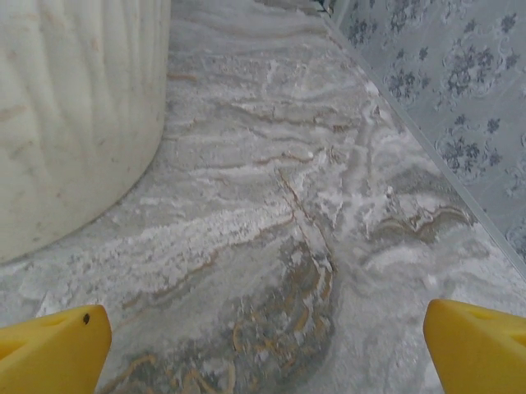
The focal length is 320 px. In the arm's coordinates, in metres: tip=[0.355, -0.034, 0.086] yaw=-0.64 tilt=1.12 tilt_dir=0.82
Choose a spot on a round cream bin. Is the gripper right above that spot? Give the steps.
Round cream bin: at (83, 61)
Spot straight below the gripper: (237, 365)
Gap right in the image ~ -0.065 m
Gap up in the image ~ 0.071 m
Image right, in the arm's axes = (cos(yaw), sin(yaw)) = (cos(-0.64), sin(-0.64)) = (0.802, -0.597)
Image up, in the arm's axes = (-sin(yaw), cos(yaw)) = (0.597, 0.802)
Move = gap right * image right + gap up * image up = -0.065 * (0.802, -0.597) + 0.071 * (0.597, 0.802) = (-0.010, 0.096) m
New position = tip + move = (0.355, -0.034) + (-0.010, 0.096) = (0.345, 0.062) m
Length of the move = sqrt((-0.010)**2 + 0.096**2) = 0.097 m
Lined up (within 0.02 m)? 0.097 >= 0.02, so no
